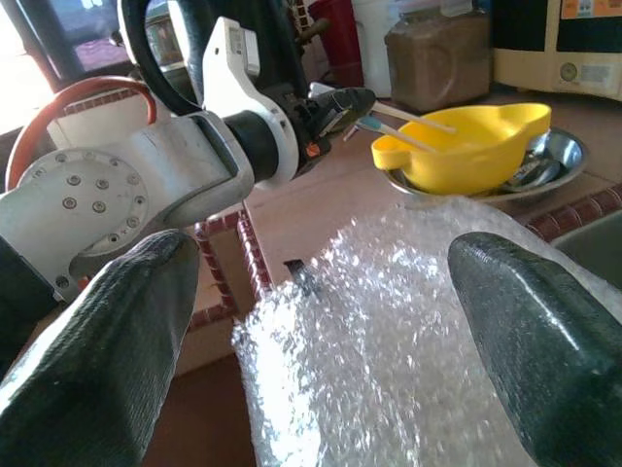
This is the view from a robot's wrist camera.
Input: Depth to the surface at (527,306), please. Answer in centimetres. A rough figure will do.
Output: 7 cm.
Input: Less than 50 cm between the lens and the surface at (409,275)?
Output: Yes.
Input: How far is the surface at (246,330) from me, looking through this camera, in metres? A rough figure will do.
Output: 0.25 m.
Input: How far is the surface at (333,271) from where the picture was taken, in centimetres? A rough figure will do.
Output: 25 cm.
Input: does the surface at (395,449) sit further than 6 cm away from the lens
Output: Yes.
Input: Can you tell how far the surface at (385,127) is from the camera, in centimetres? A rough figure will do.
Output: 32 cm.
